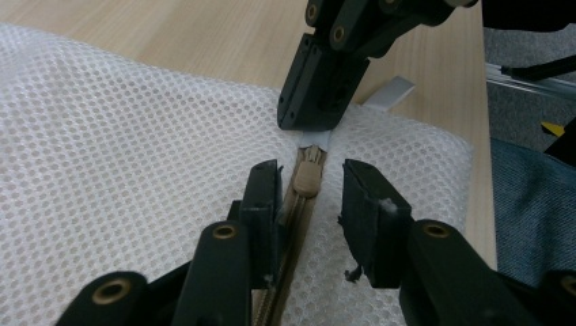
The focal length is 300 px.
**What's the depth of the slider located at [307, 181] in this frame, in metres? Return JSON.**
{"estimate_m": 0.121}

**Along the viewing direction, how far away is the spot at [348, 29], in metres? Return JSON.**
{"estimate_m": 0.092}

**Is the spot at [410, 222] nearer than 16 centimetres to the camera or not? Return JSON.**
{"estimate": true}

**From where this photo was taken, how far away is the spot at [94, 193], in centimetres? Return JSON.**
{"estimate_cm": 11.8}

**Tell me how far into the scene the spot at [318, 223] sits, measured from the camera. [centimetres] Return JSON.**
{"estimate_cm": 10.3}

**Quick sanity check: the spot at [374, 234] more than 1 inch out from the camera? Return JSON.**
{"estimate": true}

